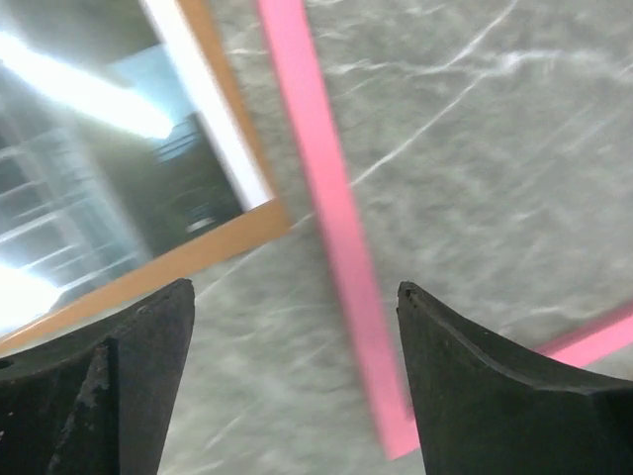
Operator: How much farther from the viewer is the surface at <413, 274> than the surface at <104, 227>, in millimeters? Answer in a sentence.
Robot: Taking the surface at <104, 227> as the reference, the surface at <413, 274> is farther away by 61 millimeters.
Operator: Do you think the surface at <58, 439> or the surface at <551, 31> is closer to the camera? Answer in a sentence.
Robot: Looking at the surface at <58, 439> and the surface at <551, 31>, what sits nearer the lens is the surface at <58, 439>.
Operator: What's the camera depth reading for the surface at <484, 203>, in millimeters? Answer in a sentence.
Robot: The estimated depth of the surface at <484, 203> from the camera is 291 millimeters.
